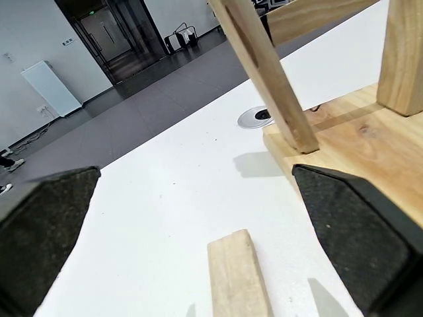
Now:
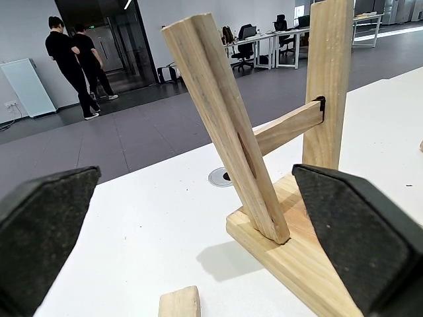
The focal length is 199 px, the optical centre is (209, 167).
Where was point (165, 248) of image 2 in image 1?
[203, 199]
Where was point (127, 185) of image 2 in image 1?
[153, 148]
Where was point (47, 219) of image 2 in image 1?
on the gripper
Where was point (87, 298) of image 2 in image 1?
[132, 256]
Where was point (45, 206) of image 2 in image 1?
on the gripper
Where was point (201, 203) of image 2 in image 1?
[235, 148]
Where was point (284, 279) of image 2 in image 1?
hidden
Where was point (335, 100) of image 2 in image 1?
out of view
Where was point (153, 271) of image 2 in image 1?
[194, 222]
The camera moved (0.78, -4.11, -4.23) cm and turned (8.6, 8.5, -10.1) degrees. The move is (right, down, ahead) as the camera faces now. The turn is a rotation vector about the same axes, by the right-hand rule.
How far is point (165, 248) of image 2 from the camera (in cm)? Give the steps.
Same point in image 1: (203, 199)
Lens distortion: small
With the camera's turn undone = (203, 199) rotated by (-8.6, -8.5, 10.1) degrees = (164, 227)
Shift in y = 227 - 248 = -21 px
Pixels from centre = 227 - 167 = 60 px
Depth = (focal length * move down - pixels from centre * move ahead) / shift = (199 * (-4.11) - 60 * (-4.23)) / (-21) = (-817.89 - (-253.8)) / (-21) = -564.09 / (-21) = 26.9 cm
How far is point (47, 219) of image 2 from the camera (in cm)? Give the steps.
Same point in image 1: it moves with the camera, so can't triangulate
Depth: about 6.2 cm
